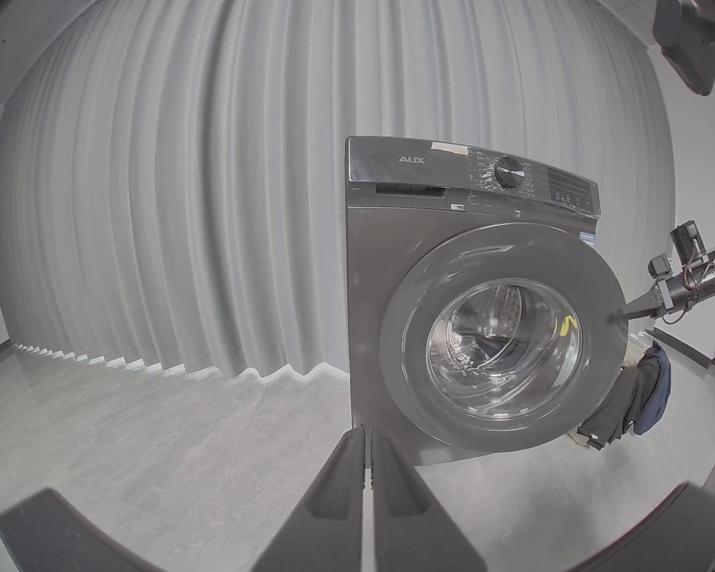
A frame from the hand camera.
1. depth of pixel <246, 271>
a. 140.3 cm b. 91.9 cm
b.
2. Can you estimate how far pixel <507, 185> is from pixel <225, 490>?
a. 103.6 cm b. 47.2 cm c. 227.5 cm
a.
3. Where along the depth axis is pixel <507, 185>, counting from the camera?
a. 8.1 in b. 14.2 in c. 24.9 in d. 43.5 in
b.
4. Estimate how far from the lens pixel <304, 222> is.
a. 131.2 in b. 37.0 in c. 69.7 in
b.
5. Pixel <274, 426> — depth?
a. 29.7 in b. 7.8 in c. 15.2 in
a.
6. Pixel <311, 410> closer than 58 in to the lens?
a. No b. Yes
b.
